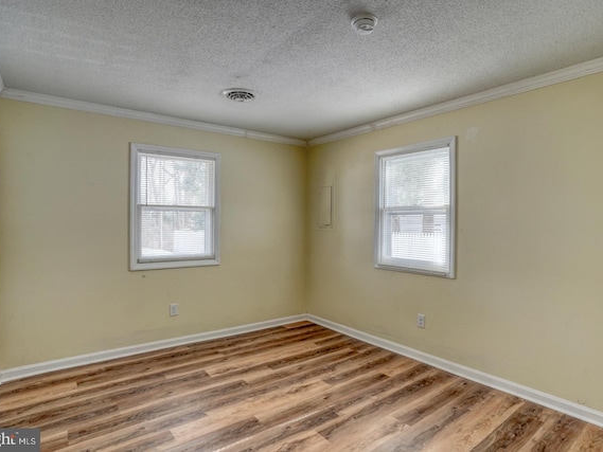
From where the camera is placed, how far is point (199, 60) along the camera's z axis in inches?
100

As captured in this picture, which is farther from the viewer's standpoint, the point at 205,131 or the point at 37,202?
the point at 205,131

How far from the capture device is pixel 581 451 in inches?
86.4

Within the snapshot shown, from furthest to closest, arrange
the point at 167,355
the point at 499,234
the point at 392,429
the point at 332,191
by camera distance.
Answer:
the point at 332,191 → the point at 167,355 → the point at 499,234 → the point at 392,429

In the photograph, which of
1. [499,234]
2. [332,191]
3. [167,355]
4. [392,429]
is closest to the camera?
[392,429]

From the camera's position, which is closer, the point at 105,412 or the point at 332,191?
the point at 105,412

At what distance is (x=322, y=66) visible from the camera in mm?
2612

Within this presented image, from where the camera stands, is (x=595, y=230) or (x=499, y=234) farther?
(x=499, y=234)

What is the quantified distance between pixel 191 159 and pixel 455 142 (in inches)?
107

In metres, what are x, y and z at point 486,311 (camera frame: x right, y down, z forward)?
(1.55, 0.72, 3.09)

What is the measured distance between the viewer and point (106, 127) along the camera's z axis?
3.59 metres

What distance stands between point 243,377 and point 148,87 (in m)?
2.56

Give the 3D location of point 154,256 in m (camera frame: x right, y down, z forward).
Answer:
(-1.54, 0.32, 3.90)

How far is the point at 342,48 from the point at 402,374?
2688 mm

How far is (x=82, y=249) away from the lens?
348 centimetres

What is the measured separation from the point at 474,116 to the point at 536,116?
50cm

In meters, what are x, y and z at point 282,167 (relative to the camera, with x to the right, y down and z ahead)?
(-0.25, -0.75, 4.82)

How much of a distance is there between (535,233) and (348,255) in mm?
2071

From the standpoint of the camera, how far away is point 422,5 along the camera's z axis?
187 centimetres

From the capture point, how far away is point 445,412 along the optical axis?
263cm

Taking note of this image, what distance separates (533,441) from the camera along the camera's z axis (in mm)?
2284

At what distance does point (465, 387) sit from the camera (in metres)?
3.00

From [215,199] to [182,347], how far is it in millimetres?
1648
